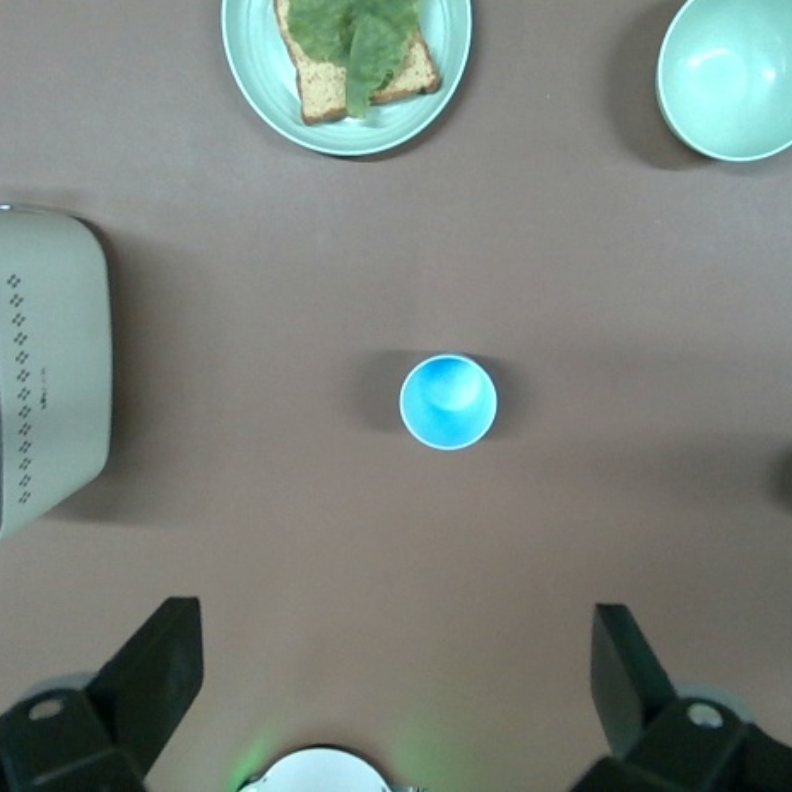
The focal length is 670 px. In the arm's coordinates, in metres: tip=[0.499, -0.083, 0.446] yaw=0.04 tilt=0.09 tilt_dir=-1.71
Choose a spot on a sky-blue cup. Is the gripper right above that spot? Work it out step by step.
Sky-blue cup: pixel (447, 394)
Spot straight below the gripper: (436, 370)
Gap right in the image ≈ 0.010 m
Gap up in the image ≈ -0.022 m
Image right, in the arm's axes = (cos(yaw), sin(yaw)) = (cos(0.04), sin(0.04)) = (0.999, 0.040)
Image up, in the arm's axes = (-sin(yaw), cos(yaw)) = (-0.040, 0.999)
Move = gap right * image right + gap up * image up = 0.010 * (0.999, 0.040) + (-0.022) * (-0.040, 0.999) = (0.011, -0.022) m
Target = tip + move = (0.499, -0.083) + (0.011, -0.022) = (0.510, -0.105) m
Length of the move = sqrt(0.011^2 + (-0.022)^2) = 0.025 m
Lined up (within 0.02 m)? 0.025 >= 0.02, so no
